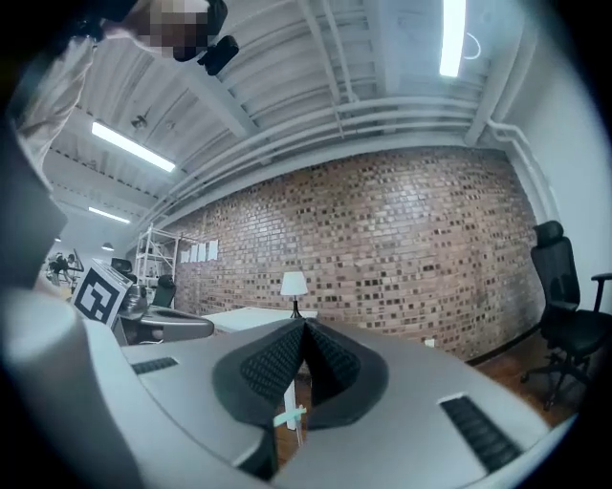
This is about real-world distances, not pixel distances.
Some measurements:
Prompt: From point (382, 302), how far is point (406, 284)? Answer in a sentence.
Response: The actual distance between point (382, 302) and point (406, 284) is close to 0.8 ft.

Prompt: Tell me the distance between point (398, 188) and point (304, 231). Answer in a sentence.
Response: The distance separating point (398, 188) and point (304, 231) is roughly 3.3 ft.

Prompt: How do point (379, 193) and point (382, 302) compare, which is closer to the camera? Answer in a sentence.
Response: Measured from the camera, the closer of point (379, 193) and point (382, 302) is point (382, 302).

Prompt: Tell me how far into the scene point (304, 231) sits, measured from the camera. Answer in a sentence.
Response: Seen from the camera, point (304, 231) lies at a depth of 4.7 ft.

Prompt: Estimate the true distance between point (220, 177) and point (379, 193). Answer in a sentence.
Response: The straight-line distance between point (220, 177) and point (379, 193) is 6.6 ft.

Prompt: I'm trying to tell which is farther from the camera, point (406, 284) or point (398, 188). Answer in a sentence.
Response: In terms of distance to the camera, between point (406, 284) and point (398, 188) the larger belongs to point (398, 188).

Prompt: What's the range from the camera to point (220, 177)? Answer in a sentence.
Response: Point (220, 177) has a depth from the camera of 5.7 ft.

